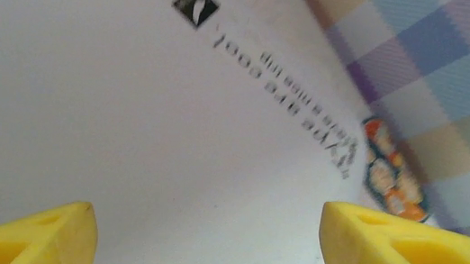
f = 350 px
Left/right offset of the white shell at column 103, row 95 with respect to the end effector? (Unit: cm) left by 4.8 centimetres
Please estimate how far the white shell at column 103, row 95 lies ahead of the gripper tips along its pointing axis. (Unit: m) 0.077 metres
